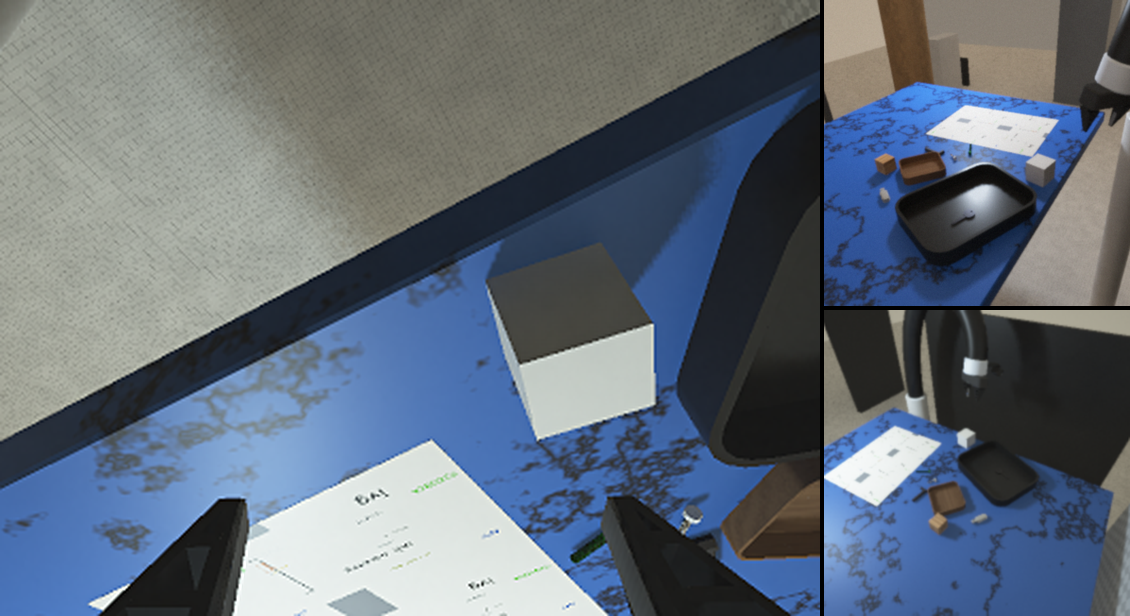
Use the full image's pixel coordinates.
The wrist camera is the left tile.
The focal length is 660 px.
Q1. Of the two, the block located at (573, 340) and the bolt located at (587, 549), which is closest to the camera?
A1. block

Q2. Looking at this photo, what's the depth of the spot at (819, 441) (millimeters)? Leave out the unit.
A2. 300

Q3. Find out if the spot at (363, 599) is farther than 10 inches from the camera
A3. yes

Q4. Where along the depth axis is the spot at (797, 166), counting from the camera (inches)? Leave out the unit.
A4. 8.2

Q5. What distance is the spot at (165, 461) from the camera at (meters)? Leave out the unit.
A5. 0.272

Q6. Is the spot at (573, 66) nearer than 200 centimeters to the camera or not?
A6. yes

